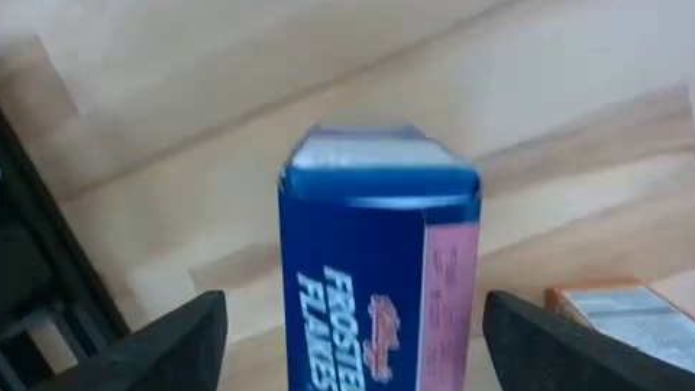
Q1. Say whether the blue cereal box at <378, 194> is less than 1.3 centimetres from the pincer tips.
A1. no

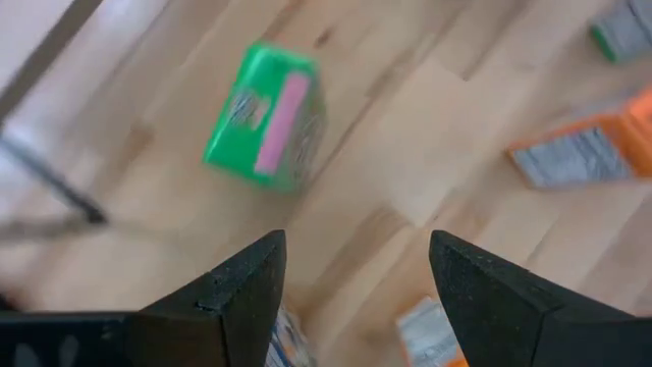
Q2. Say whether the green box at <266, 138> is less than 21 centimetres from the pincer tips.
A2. yes

